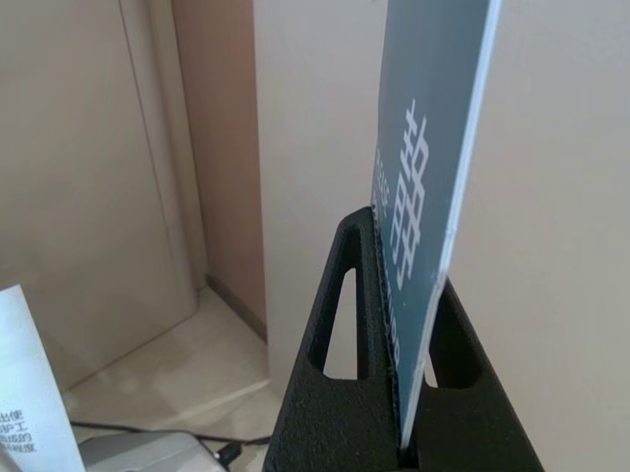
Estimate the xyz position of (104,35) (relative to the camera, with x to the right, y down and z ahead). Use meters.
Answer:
(-0.316, -0.301, 0.786)

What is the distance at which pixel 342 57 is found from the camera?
51.4 cm

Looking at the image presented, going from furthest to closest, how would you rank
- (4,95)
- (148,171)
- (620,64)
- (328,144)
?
1. (148,171)
2. (4,95)
3. (328,144)
4. (620,64)

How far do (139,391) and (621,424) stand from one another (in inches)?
35.23

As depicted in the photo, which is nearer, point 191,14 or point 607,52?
point 607,52

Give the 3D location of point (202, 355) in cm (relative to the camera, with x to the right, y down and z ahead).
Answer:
(-24.1, 25.9, 110.1)

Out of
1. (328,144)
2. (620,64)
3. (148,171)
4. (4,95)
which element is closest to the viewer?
(620,64)

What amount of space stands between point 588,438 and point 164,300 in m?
0.852

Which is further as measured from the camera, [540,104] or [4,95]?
[4,95]

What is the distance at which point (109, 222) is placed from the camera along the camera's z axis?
93.1 centimetres

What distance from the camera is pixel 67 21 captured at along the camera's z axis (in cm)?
74.2

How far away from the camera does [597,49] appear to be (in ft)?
1.135

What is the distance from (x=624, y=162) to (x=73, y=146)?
76.3 centimetres

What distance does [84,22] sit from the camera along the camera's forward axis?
2.488 ft

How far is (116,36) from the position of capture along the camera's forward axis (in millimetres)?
798

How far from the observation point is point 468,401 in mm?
77

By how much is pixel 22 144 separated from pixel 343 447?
83.3 cm

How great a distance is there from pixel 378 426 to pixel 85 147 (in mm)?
869

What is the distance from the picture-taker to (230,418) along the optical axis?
0.995m

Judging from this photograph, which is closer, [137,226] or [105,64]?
[105,64]

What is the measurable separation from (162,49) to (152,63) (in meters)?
0.057

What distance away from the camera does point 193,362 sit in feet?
3.583

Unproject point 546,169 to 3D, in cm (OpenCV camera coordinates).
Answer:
(18.9, -5.4, 41.4)
